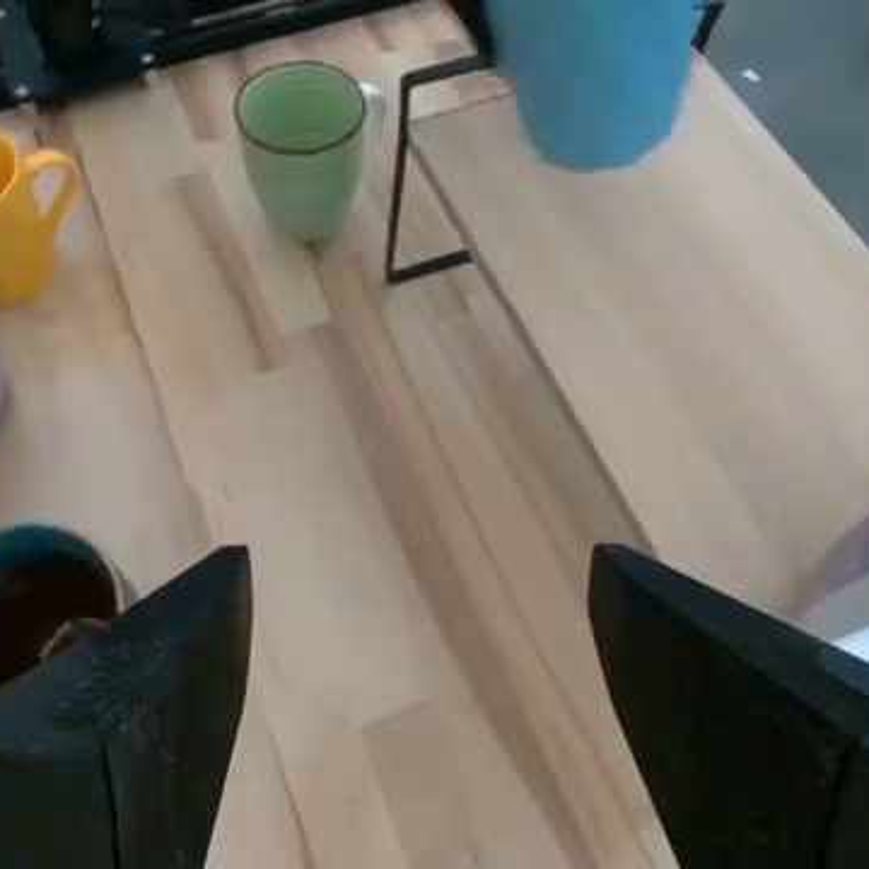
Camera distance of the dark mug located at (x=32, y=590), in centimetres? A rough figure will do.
42
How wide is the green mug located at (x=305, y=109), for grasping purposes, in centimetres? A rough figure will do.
9
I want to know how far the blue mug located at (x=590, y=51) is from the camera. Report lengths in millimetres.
316
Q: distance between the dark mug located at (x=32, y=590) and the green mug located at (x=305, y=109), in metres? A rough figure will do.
0.37
